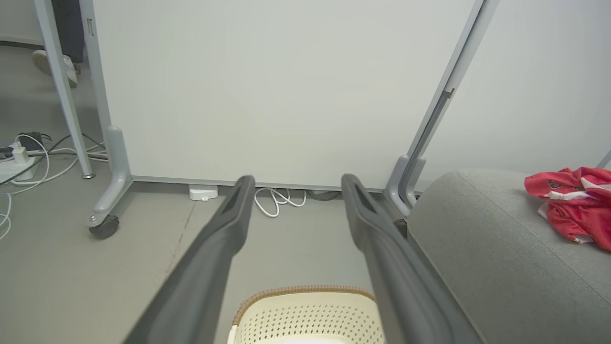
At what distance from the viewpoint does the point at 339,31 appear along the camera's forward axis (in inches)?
24.28

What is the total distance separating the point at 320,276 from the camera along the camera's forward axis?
2.109ft

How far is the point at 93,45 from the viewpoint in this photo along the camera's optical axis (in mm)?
533

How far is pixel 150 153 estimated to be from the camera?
70.5 cm

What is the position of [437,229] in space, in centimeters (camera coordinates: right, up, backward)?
(34.2, -16.7, -59.5)

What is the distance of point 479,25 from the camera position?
0.666 m

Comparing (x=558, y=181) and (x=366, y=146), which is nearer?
(x=558, y=181)

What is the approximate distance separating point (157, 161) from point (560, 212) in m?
0.992

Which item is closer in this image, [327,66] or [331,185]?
[327,66]

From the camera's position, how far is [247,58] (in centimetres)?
61.4

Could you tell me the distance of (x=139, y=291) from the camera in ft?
1.695

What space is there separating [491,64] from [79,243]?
4.354 ft

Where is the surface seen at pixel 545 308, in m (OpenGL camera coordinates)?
(0.388, -0.233, -0.349)

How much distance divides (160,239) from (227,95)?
450mm

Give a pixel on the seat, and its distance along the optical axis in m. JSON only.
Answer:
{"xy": [478, 248], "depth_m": 0.481}

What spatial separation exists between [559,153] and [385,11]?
3.589 feet

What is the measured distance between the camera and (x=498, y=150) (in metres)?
0.940
